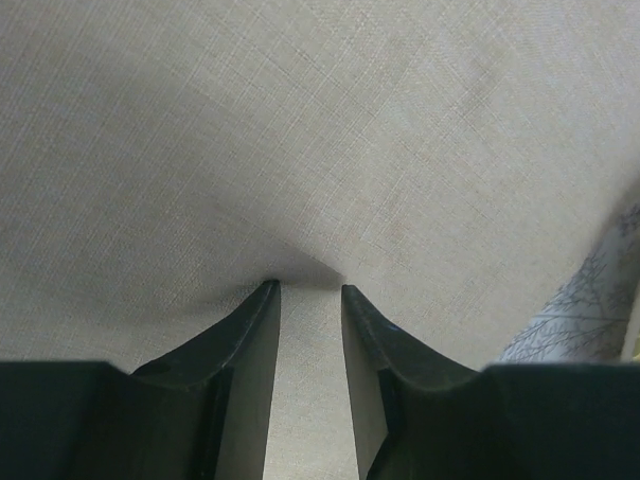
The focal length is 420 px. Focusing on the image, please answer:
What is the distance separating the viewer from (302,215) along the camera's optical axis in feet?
0.47

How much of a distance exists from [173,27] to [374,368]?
9.5 cm

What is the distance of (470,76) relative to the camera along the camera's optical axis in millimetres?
142

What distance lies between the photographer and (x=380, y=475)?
0.07m

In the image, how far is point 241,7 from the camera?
0.353 feet

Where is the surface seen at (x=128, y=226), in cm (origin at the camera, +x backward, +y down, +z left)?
(-12.2, -0.4, 5.7)

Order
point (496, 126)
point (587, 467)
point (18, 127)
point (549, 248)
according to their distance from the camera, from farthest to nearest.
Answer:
point (549, 248), point (496, 126), point (18, 127), point (587, 467)

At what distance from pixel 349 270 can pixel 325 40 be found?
0.08m

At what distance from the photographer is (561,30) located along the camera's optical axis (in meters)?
0.15

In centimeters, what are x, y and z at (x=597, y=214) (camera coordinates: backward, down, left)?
(-20.0, -1.2, -13.3)

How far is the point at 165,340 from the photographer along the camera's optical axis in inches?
5.71

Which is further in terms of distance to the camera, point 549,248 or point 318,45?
point 549,248

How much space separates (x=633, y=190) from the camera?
0.20 meters

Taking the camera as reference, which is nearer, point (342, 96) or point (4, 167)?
point (4, 167)

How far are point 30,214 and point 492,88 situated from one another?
0.498 feet

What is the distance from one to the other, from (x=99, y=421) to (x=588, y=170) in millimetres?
209

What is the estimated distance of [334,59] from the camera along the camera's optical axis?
0.402 ft

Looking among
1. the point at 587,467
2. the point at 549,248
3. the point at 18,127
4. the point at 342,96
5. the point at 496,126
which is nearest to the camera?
the point at 587,467

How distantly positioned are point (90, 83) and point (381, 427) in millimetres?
104

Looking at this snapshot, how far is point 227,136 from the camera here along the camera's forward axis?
0.12 m

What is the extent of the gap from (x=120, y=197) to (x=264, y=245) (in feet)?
0.16

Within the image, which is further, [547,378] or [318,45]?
[318,45]

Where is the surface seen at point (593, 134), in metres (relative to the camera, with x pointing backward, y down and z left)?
(-0.175, -0.044, -0.115)
